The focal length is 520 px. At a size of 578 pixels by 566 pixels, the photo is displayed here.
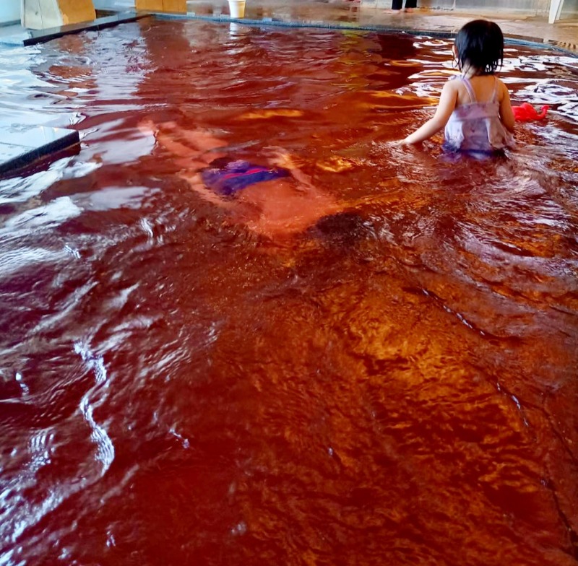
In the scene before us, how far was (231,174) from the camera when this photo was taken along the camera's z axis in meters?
3.48

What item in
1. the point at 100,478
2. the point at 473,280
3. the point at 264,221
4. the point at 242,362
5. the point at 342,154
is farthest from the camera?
the point at 342,154

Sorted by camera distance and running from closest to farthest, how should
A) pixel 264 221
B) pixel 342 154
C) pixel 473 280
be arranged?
pixel 473 280 < pixel 264 221 < pixel 342 154

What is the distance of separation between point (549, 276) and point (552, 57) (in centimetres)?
655

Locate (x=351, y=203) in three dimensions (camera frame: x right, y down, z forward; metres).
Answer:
(0.38, -0.48, 3.15)

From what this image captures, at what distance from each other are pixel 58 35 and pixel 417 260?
8101 millimetres

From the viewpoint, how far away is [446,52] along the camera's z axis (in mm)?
7875

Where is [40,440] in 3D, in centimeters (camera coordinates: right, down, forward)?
(-78, 49, 163)

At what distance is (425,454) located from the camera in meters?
1.62

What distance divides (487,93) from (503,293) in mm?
1936

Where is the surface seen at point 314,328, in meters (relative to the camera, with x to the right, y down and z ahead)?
(0.10, 0.18, 2.13)

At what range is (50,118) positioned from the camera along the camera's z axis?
4461mm

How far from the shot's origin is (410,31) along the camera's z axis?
932 centimetres

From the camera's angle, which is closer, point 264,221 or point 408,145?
point 264,221

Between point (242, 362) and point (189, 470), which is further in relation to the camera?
point (242, 362)

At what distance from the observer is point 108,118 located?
180 inches

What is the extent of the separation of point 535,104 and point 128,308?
4.73m

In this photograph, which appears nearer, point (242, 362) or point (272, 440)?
point (272, 440)

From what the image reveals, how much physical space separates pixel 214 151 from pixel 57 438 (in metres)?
2.65

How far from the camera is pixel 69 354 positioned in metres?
1.97

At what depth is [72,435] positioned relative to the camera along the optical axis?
5.41 feet

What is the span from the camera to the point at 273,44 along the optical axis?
8320mm

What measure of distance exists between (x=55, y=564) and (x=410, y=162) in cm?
326
